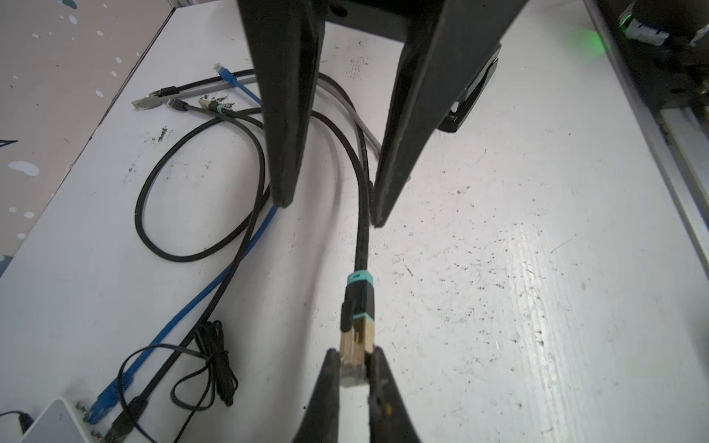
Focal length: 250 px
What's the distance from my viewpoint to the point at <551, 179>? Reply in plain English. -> About 8.9in.
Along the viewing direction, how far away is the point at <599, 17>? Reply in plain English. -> It's roughly 11.5in from the lens.
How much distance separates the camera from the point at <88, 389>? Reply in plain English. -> The camera is 9.0in from the point at <88, 389>.
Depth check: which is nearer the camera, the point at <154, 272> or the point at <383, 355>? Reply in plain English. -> Closer: the point at <383, 355>
